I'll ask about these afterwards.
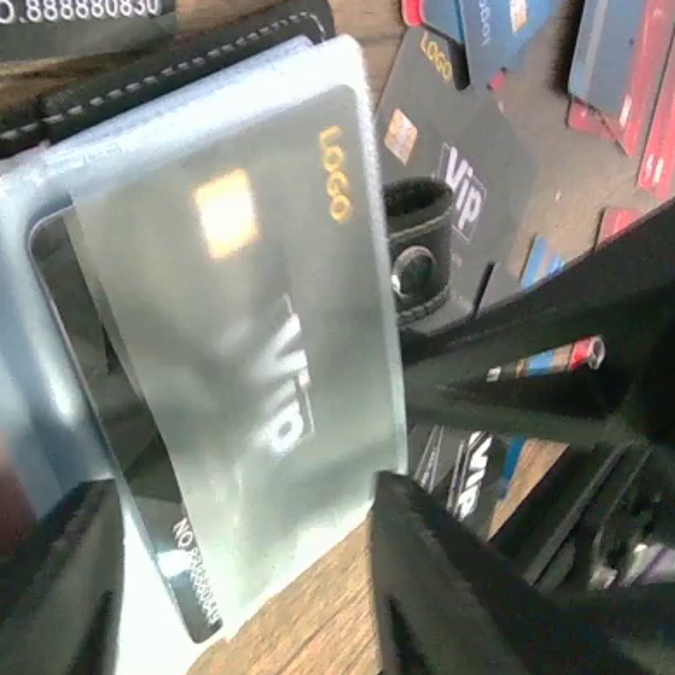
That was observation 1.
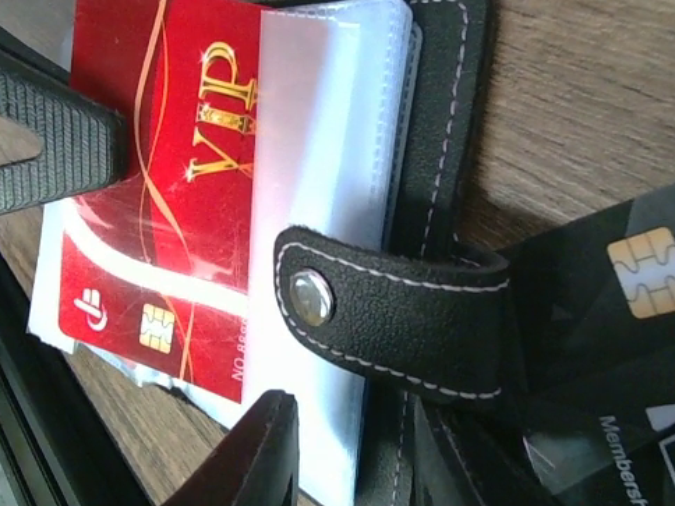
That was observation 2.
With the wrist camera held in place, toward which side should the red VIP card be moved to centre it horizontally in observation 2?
right
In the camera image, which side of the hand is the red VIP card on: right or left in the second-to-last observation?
right
